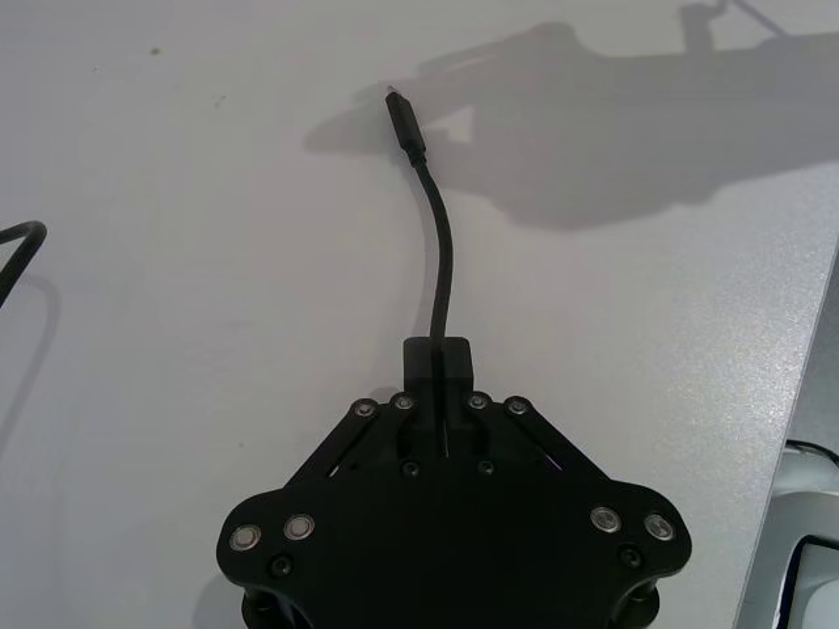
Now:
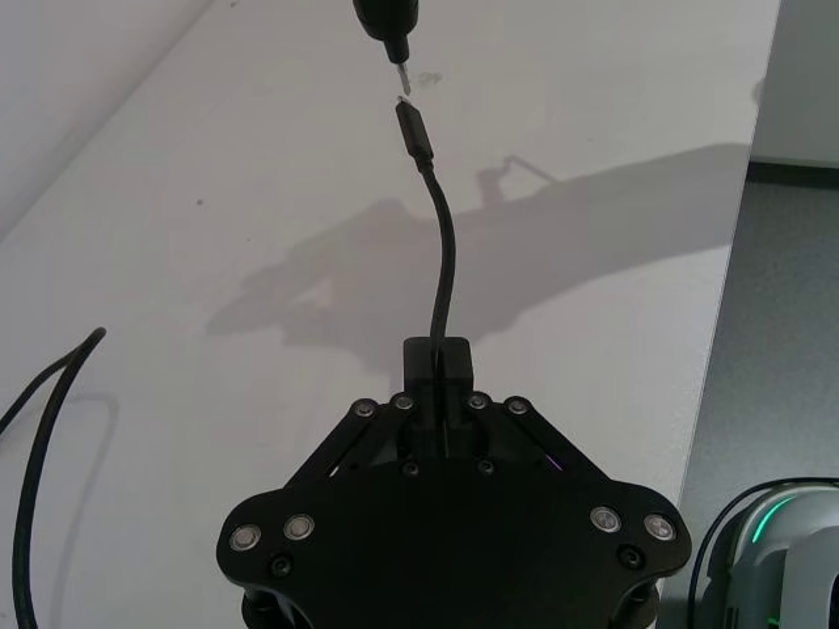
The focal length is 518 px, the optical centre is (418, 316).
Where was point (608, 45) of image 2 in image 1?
out of view
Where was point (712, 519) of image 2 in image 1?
hidden
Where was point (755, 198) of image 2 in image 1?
hidden
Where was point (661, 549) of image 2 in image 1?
on the gripper
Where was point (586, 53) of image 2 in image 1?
out of view
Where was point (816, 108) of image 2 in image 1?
out of view
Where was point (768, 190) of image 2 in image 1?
hidden
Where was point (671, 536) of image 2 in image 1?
on the gripper
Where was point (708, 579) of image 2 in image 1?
hidden
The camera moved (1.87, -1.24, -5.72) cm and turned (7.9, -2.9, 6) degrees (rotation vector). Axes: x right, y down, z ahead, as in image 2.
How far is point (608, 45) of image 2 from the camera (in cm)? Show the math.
Same point in image 1: out of view, so can't triangulate
Depth ≈ 41.4 cm
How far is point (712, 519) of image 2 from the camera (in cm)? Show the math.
Same point in image 1: hidden, so can't triangulate
Depth ≈ 79.0 cm
